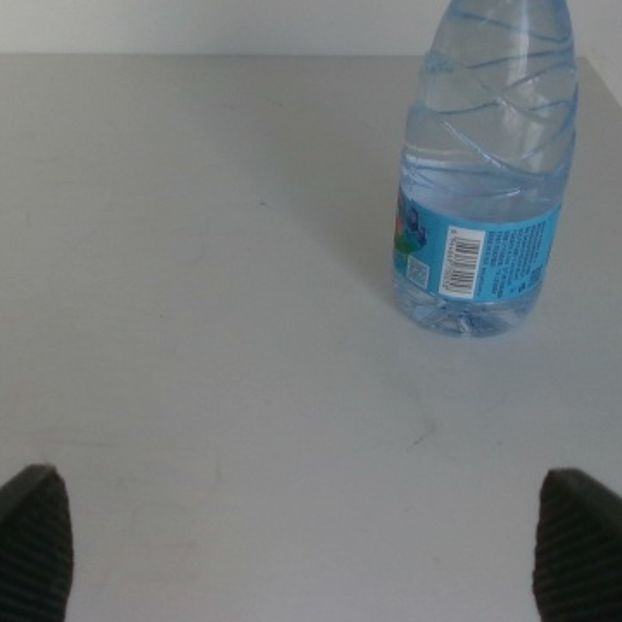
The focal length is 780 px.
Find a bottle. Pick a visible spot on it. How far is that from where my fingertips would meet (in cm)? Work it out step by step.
Where the fingertips would meet: at (310, 516), depth: about 11.9 cm
Bottle: at (488, 152), depth: about 29.1 cm
Forward = object depth - fingertip depth = 29.1 - 11.9 = 17.2 cm
Right of the fingertips: about 7.5 cm
Down from the fingertips: about -8.9 cm
Straight-line distance = sqrt(forward^2 + right^2 + down^2) = sqrt(17.2^2 + 7.5^2 + (-8.9)^2) = 20.8 cm
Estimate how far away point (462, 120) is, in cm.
28.9
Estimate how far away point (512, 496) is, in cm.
28.1
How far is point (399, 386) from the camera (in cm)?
32.5
